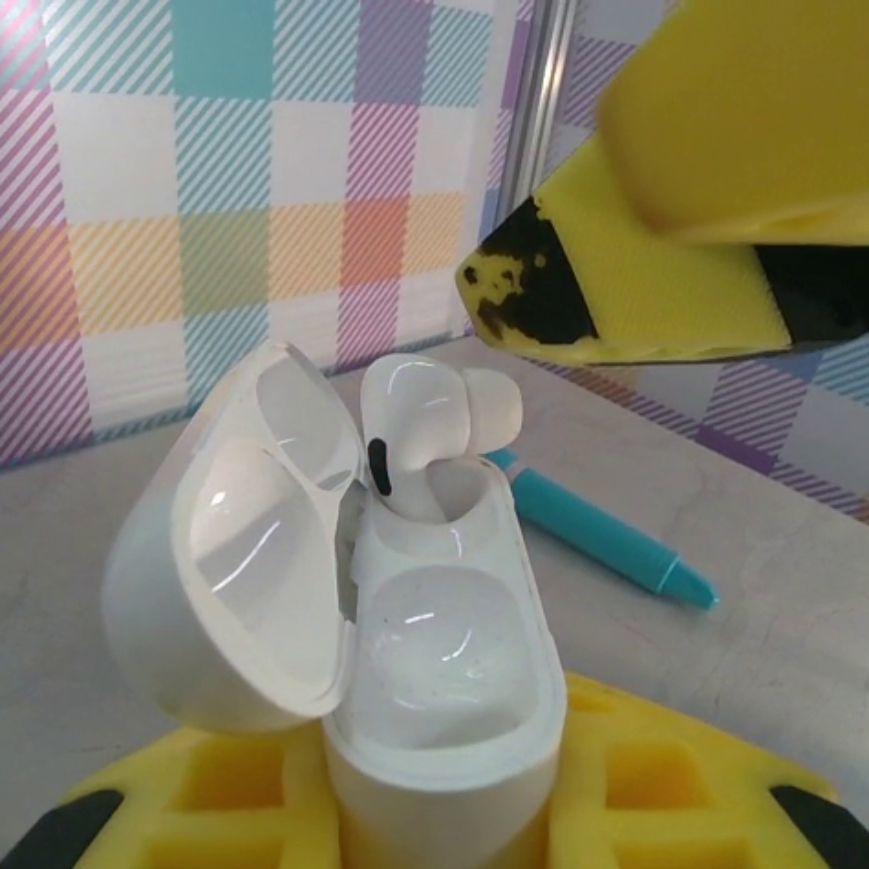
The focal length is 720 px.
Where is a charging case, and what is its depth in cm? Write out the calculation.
Location: (275, 602)
Opposite edges: (148, 487), (555, 758)
Apparent size = sqrt((555 - 148)^2 + (758 - 487)^2) = 489 px
Physical size: about 4.0 cm
Depth = focal length * physical size / apparent size = 720 * 4.0 / 489 = 5.9 cm
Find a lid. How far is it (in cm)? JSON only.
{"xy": [225, 608], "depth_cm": 5.2}
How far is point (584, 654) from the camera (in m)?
0.451
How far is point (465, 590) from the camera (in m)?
0.076
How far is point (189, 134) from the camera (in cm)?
55.2
